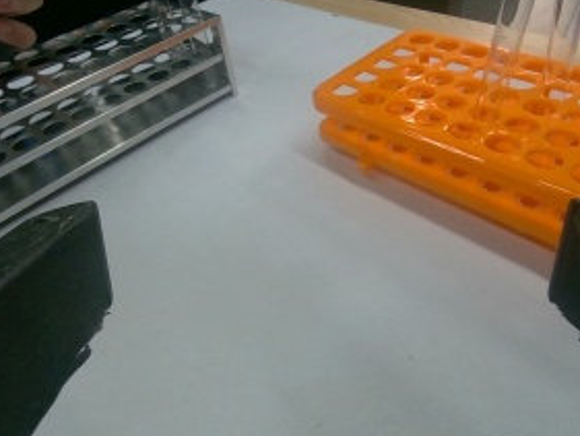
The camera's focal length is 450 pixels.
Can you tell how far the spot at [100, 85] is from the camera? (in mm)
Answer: 355 millimeters
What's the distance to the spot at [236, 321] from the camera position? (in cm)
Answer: 24.0 centimeters
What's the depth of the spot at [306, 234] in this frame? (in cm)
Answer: 28.0 centimeters
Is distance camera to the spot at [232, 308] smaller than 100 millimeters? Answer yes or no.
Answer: No
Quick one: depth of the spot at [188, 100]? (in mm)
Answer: 394 millimeters
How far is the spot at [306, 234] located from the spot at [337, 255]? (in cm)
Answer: 2.6 centimeters
